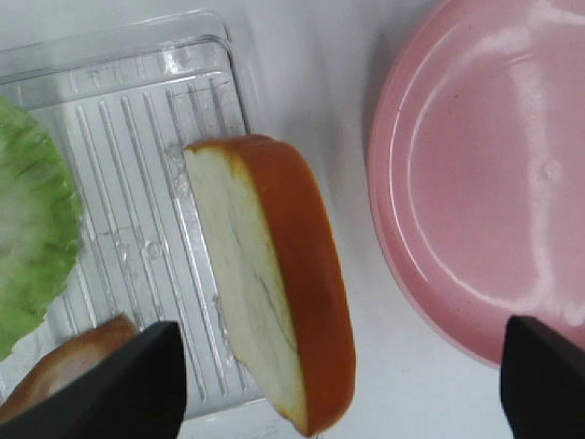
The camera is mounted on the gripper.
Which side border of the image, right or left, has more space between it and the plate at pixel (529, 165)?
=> Left
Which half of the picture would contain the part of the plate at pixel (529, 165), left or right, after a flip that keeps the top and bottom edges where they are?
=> Left
